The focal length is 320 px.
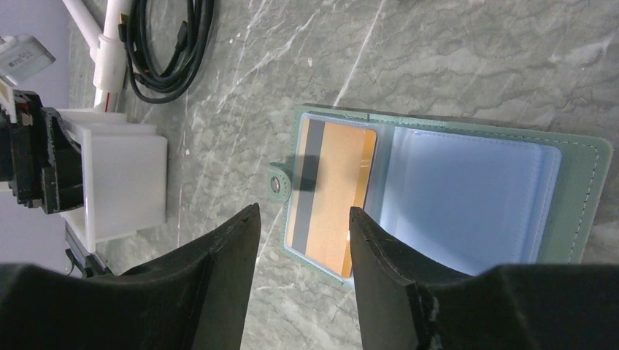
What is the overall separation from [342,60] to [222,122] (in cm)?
13.3

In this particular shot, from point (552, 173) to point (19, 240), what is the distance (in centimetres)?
91.6

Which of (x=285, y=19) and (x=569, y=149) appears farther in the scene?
(x=285, y=19)

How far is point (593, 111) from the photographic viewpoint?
0.114 m

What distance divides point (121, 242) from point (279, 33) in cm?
42.6

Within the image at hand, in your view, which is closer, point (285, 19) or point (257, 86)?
point (285, 19)

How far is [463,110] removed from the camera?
14.4cm

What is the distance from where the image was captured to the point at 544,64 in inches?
4.85

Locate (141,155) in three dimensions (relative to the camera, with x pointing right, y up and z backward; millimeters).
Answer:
(-170, 18, -310)

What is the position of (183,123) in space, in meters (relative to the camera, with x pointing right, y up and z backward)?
(-0.135, 0.051, -0.323)

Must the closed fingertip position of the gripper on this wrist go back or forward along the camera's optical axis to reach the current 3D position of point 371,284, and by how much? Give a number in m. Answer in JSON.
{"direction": "back", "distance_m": 0.063}

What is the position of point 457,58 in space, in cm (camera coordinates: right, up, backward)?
(6.5, 5.3, -14.5)

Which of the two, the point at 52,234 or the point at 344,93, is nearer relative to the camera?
the point at 344,93

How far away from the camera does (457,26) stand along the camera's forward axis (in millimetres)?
144

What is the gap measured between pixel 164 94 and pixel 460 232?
33.0cm

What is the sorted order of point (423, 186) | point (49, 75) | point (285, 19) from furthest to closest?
point (49, 75), point (285, 19), point (423, 186)

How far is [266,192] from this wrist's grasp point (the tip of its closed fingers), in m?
0.097

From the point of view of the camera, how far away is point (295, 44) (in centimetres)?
21.2

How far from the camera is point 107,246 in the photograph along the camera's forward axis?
0.533 meters

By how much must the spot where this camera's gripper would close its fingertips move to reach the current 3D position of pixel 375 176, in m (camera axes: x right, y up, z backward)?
(0.038, 0.017, -0.019)

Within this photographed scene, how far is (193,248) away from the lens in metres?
0.092

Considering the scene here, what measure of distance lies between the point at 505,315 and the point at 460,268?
0.122m

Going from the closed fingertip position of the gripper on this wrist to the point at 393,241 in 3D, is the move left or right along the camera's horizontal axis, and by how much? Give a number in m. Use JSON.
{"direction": "right", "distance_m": 0.030}

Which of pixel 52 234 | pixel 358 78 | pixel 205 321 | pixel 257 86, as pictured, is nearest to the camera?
pixel 205 321

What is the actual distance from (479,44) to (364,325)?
0.125m

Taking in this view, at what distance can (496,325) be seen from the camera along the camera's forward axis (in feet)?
0.111

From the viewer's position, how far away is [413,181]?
0.508 feet
